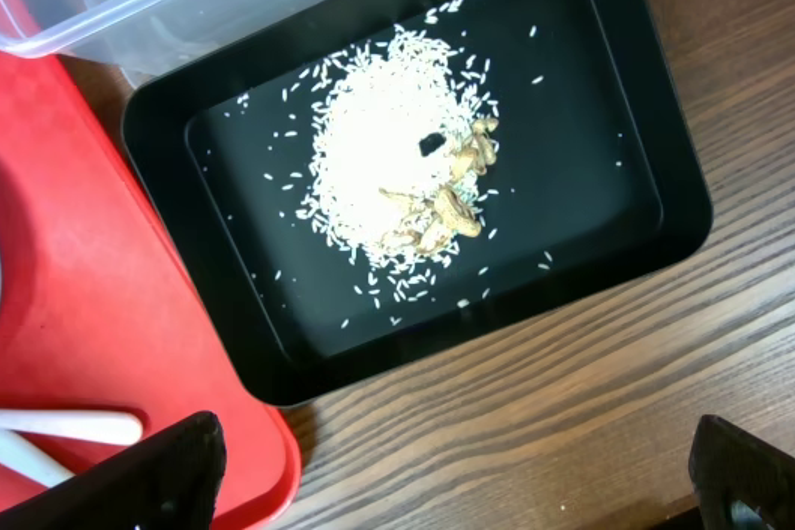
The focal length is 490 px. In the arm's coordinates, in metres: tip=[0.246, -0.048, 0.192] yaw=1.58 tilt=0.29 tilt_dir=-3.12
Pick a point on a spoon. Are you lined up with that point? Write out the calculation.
Spoon: at (95, 425)
Spot straight below the gripper: (459, 270)
Gap right in the image ≈ -0.234 m
Gap up in the image ≈ -0.103 m
Image right, in the arm's axes = (cos(yaw), sin(yaw)) = (cos(1.58), sin(1.58)) = (-0.009, 1.000)
Image up, in the arm's axes = (-sin(yaw), cos(yaw)) = (-1.000, -0.009)
Move = gap right × image right + gap up × image up = -0.234 × (-0.009, 1.000) + (-0.103) × (-1.000, -0.009) = (0.105, -0.233) m
Goal = tip + move = (0.246, -0.048) + (0.105, -0.233) = (0.351, -0.281) m
Distance to move = √(0.105² + (-0.233)²) = 0.256 m
Lined up (within 0.02 m)? 0.256 ≥ 0.02, so no
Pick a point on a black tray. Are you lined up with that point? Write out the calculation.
Black tray: at (616, 216)
Spot straight below the gripper: (459, 270)
Gap right in the image ≈ 0.091 m
Gap up in the image ≈ 0.033 m
Image right, in the arm's axes = (cos(yaw), sin(yaw)) = (cos(1.58), sin(1.58)) = (-0.009, 1.000)
Image up, in the arm's axes = (-sin(yaw), cos(yaw)) = (-1.000, -0.009)
Move = gap right × image right + gap up × image up = 0.091 × (-0.009, 1.000) + 0.033 × (-1.000, -0.009) = (-0.034, 0.091) m
Goal = tip + move = (0.246, -0.048) + (-0.034, 0.091) = (0.212, 0.043) m
Distance to move = √((-0.034)² + 0.091²) = 0.097 m
Lined up (within 0.02 m)? 0.097 ≥ 0.02, so no
